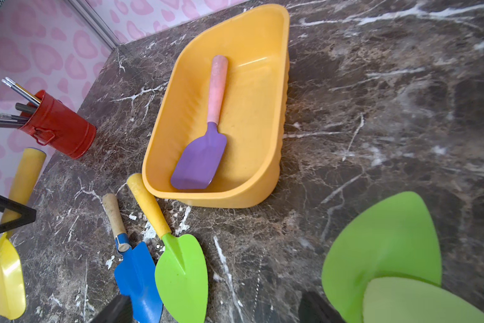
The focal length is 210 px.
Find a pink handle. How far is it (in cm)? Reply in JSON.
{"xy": [219, 63], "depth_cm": 31.1}
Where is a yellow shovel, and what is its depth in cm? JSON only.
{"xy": [9, 286], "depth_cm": 24.2}
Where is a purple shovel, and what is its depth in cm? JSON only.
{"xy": [202, 155], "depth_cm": 28.8}
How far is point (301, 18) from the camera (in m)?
0.318
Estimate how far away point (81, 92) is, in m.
0.665
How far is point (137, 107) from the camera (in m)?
0.459
